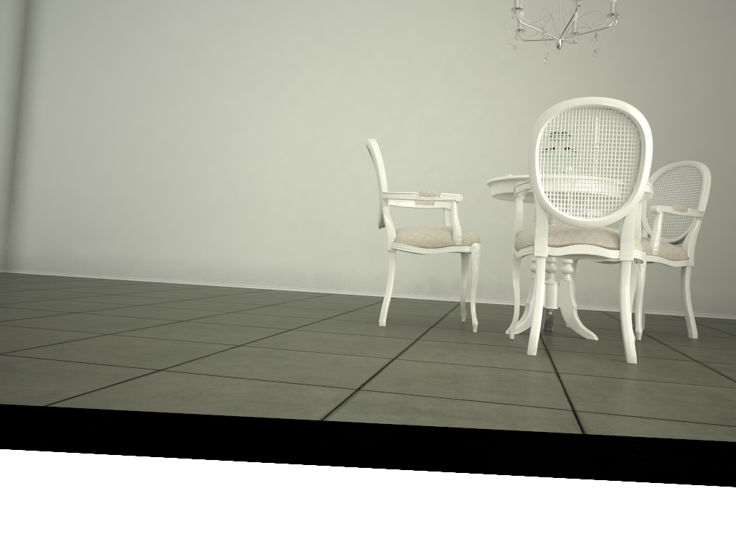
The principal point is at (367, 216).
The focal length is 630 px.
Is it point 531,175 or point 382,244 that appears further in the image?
point 382,244

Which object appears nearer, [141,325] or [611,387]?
[611,387]

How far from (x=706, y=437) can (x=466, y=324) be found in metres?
2.32

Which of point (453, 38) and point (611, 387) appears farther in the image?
point (453, 38)

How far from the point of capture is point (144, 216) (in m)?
6.62

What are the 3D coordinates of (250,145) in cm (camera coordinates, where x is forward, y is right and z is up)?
(642, -119, 71)

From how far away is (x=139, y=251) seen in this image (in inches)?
260

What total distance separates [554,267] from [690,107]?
9.68 feet

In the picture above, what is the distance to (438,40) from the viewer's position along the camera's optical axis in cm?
608

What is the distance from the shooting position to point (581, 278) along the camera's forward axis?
5.64 m

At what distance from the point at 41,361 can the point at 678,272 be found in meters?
5.09

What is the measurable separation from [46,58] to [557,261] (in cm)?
583

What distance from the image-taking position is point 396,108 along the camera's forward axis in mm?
6121

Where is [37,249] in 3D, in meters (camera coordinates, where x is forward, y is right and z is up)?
(6.87, -3.57, -0.36)

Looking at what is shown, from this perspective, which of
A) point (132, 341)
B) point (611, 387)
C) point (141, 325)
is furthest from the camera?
point (141, 325)

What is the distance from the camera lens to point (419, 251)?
3422mm

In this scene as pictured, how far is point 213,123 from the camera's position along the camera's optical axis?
257 inches

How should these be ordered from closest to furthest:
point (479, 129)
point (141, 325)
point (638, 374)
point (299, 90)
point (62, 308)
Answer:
point (638, 374) → point (141, 325) → point (62, 308) → point (479, 129) → point (299, 90)

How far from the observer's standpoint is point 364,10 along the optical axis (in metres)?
6.26

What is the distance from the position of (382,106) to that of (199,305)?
9.50 ft

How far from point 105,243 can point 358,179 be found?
2.81 meters

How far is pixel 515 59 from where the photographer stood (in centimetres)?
591

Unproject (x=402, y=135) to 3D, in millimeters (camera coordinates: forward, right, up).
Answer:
(6087, 328, 773)
